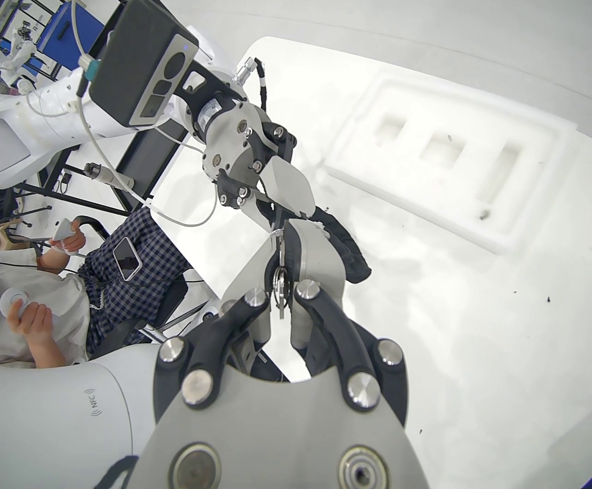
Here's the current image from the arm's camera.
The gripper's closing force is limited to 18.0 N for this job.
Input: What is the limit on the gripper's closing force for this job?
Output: 18.0 N
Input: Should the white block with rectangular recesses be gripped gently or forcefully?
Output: Gently
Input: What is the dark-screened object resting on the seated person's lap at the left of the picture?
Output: A smartphone
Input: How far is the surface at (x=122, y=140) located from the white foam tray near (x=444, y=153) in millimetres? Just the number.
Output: 2400
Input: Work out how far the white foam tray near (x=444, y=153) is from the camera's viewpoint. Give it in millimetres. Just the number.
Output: 331
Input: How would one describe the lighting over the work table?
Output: Bright and even
